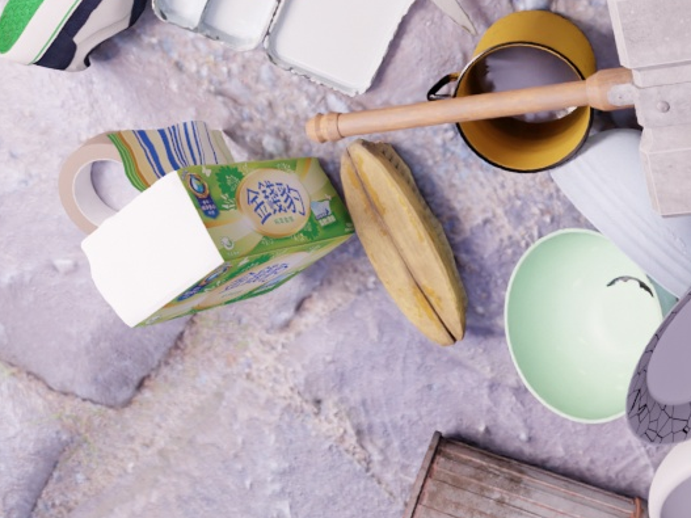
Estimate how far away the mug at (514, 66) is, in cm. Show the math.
Edge pixels: (585, 34), (472, 151)
Physical span ≈ 12.2 cm
Span in pixels = √((585 − 472)² + (151 − 34)²) = 163 px
Focal length ≈ 1200 px
Depth = focal length × physical span ÷ span in pixels = 1200 × 12.2 ÷ 163 = 89.8 cm
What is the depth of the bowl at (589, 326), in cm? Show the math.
Edge pixels: (613, 243), (541, 403)
Physical span ≈ 13.9 cm
Span in pixels = √((613 − 541)² + (403 − 243)²) = 175 px
Depth = focal length × physical span ÷ span in pixels = 1200 × 13.9 ÷ 175 = 95.3 cm
